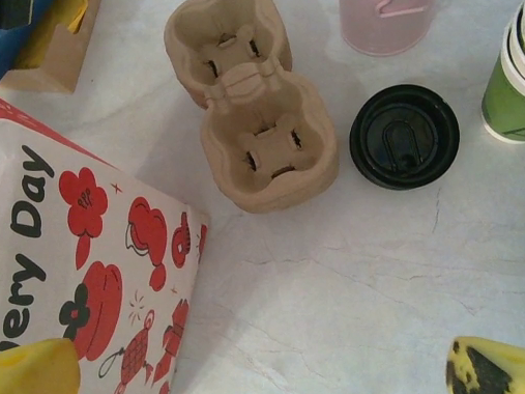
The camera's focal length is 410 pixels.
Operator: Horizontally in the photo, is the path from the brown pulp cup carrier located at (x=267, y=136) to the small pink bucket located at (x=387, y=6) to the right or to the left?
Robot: Right
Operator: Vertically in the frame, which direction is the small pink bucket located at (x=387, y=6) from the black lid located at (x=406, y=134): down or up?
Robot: Up
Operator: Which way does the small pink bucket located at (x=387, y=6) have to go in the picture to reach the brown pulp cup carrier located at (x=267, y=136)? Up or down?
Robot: Down
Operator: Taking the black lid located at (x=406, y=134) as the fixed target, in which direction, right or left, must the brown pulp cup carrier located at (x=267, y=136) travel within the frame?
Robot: Right
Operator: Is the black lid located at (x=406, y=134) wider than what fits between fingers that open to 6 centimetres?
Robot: Yes
